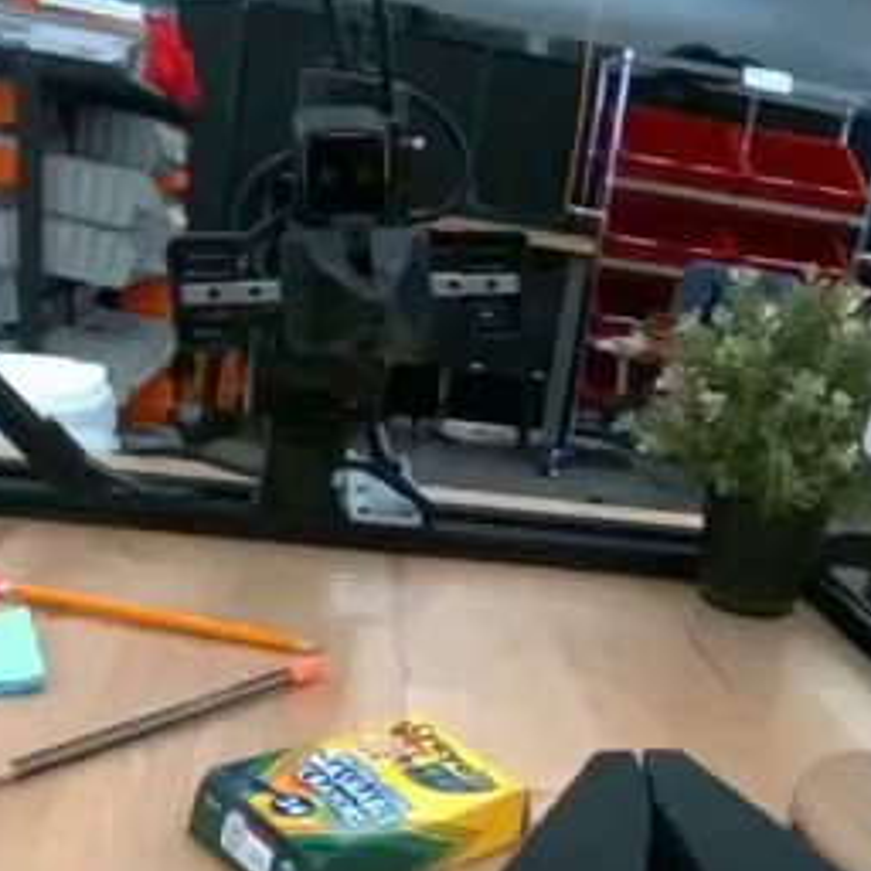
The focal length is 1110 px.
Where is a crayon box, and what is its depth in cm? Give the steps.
Position in the image: (352, 821)
Endpoints: (219, 855), (514, 783)
Span in the image = √((514 - 219)² + (855 - 783)²) = 304 px
True span ≈ 11.0 cm
Depth = focal length × true span / span in the image = 1110 × 11.0 / 304 = 40.2 cm
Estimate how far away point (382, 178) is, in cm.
55.9
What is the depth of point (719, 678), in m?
0.628
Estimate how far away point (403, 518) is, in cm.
76.3
